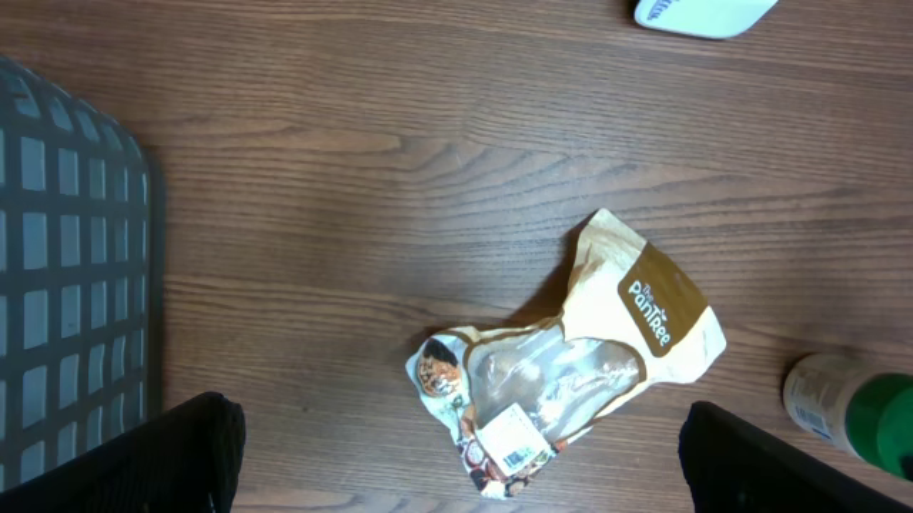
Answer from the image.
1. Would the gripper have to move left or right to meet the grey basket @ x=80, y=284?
left
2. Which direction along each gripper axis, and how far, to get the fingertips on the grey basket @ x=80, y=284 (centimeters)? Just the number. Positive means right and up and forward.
[-20, -5, 14]
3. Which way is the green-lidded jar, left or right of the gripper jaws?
right
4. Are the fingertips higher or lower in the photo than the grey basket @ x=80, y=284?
Lower
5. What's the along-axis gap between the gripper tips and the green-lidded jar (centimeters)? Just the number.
18
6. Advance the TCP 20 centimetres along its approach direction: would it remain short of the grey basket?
No
